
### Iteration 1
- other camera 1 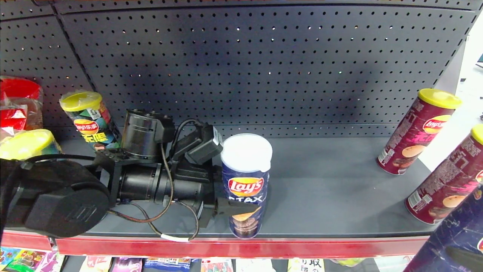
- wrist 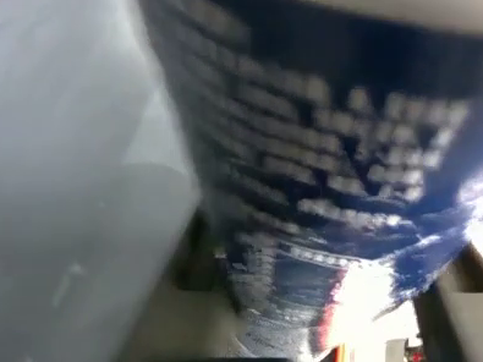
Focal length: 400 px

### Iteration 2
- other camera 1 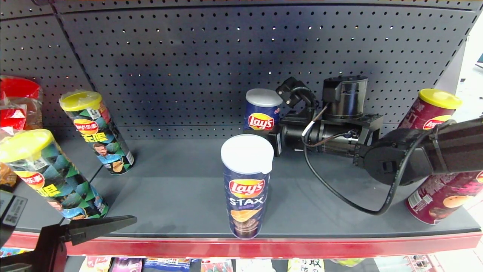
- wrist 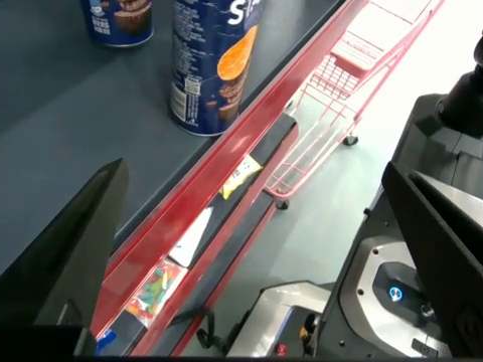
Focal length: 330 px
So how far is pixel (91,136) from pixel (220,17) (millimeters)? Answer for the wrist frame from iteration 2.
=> 150 millimeters
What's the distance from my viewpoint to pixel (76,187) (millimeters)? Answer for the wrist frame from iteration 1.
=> 240 millimeters
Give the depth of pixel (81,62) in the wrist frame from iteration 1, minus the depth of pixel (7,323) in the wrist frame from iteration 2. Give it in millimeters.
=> 225 millimeters
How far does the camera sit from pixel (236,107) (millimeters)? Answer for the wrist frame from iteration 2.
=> 303 millimeters
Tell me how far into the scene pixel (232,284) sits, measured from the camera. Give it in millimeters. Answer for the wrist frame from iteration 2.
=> 1170 millimeters
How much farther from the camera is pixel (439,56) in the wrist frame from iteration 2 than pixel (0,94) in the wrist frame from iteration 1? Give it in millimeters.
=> 1933 millimeters
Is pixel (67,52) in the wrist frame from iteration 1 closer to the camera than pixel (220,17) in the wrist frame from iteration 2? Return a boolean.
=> False
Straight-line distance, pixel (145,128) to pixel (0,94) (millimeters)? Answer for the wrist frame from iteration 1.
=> 95 millimeters
